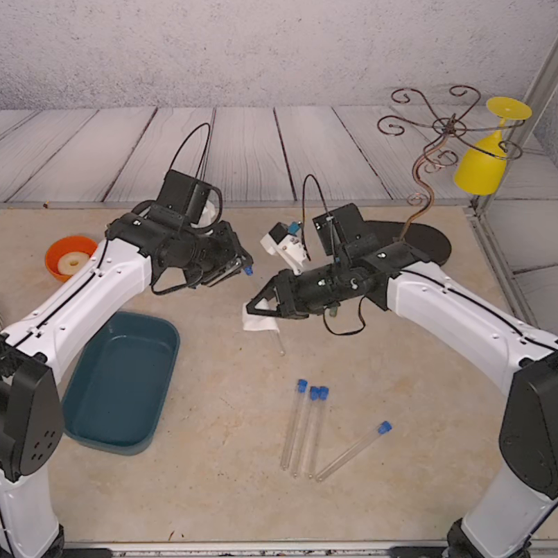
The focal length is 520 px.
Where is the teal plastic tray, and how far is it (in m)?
(118, 389), 0.940 m
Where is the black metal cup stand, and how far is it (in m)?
(447, 132), 0.920 m
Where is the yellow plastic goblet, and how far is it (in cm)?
(480, 169), 98.8 cm
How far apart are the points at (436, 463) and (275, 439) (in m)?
0.262
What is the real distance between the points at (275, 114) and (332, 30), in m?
0.203
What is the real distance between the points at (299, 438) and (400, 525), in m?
0.190
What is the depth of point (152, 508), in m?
0.814
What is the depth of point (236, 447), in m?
0.874
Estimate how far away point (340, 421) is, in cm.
90.3
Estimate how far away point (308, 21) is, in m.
0.947
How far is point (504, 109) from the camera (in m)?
0.926
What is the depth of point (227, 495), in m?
0.824
